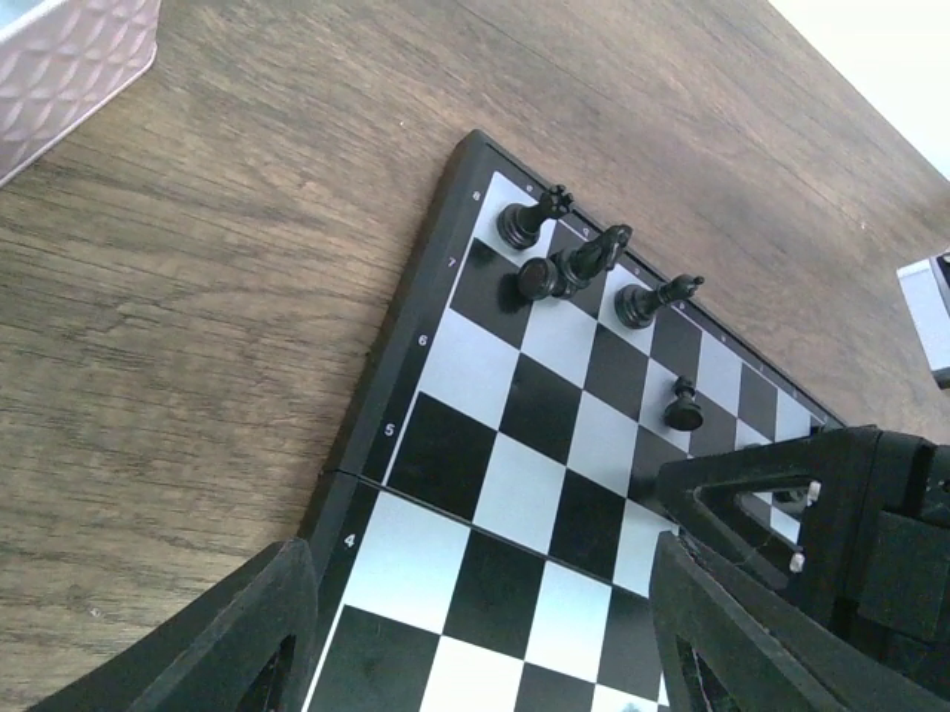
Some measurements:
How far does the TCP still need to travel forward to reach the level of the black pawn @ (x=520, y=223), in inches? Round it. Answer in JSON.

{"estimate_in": 6}

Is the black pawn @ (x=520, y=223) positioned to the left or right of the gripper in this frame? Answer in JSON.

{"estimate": "right"}

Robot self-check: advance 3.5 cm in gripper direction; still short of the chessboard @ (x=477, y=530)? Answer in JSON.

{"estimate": true}

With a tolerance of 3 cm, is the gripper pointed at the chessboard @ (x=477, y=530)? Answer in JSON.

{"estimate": false}

